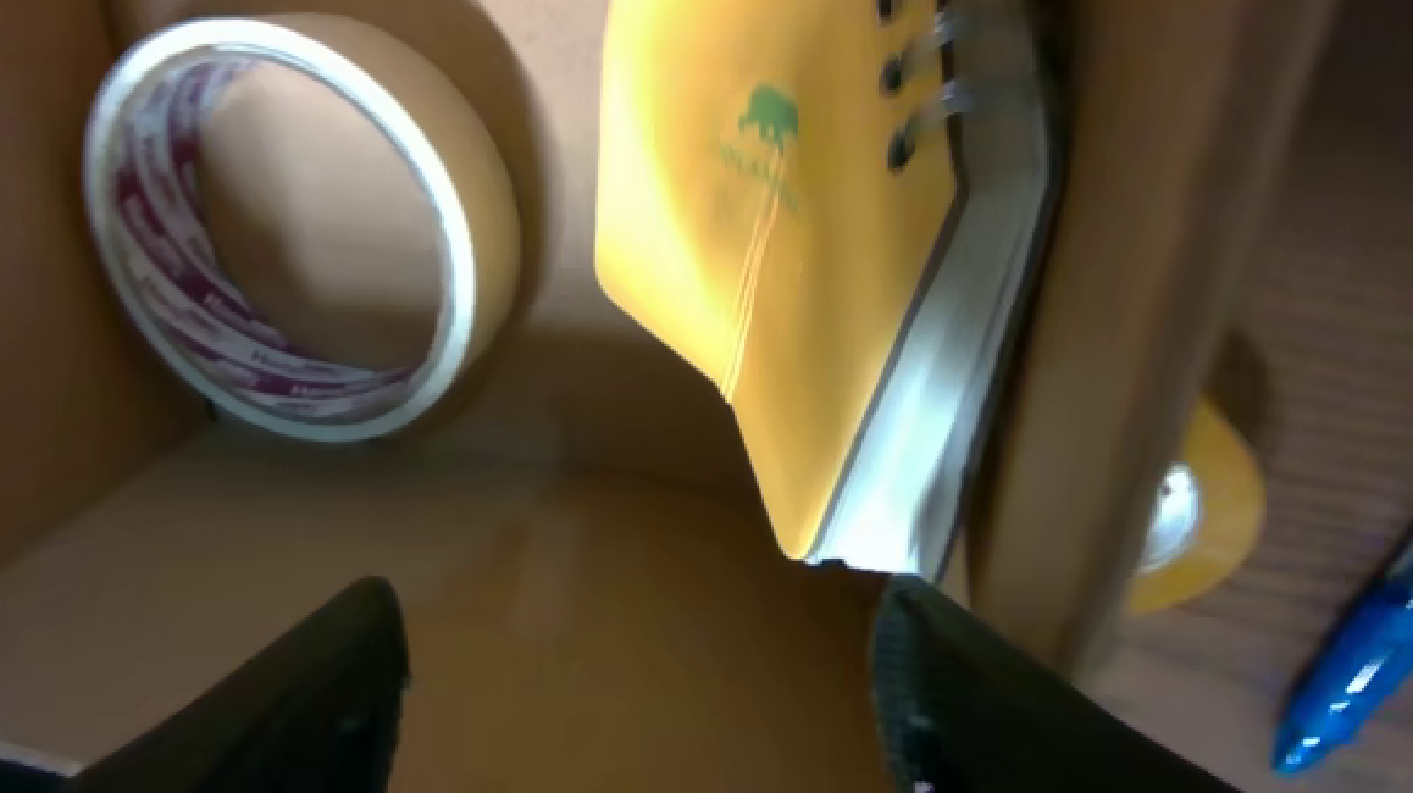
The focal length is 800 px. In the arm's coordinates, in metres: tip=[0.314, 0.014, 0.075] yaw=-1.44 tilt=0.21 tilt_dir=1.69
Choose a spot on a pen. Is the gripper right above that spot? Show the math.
Pen: pixel (1365, 662)
Spot straight below the gripper: (723, 342)
Gap right in the picture ≈ 0.138 m
Gap up in the picture ≈ -0.055 m
Picture right, in the arm's axes = (cos(yaw), sin(yaw)) = (cos(-1.44), sin(-1.44)) = (0.130, -0.991)
Picture up, in the arm's axes = (-sin(yaw), cos(yaw)) = (0.991, 0.130)
Move = gap right * picture right + gap up * picture up = 0.138 * (0.130, -0.991) + (-0.055) * (0.991, 0.130) = (-0.037, -0.144) m
New position = tip + move = (0.314, 0.014) + (-0.037, -0.144) = (0.277, -0.130) m
Distance to move = sqrt((-0.037)^2 + (-0.144)^2) = 0.149 m
Lined up (within 0.02 m)? 0.149 >= 0.02, so no
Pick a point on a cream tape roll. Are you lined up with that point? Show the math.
Cream tape roll: pixel (325, 401)
Spot straight below the gripper: (723, 342)
Gap right in the picture ≈ -0.090 m
Gap up in the picture ≈ -0.016 m
Picture right, in the arm's axes = (cos(yaw), sin(yaw)) = (cos(-1.44), sin(-1.44)) = (0.130, -0.991)
Picture up, in the arm's axes = (-sin(yaw), cos(yaw)) = (0.991, 0.130)
Move = gap right * picture right + gap up * picture up = -0.090 * (0.130, -0.991) + (-0.016) * (0.991, 0.130) = (-0.028, 0.087) m
New position = tip + move = (0.314, 0.014) + (-0.028, 0.087) = (0.286, 0.101) m
Distance to move = sqrt((-0.028)^2 + 0.087^2) = 0.091 m
Lined up (within 0.02 m)? 0.091 >= 0.02, so no
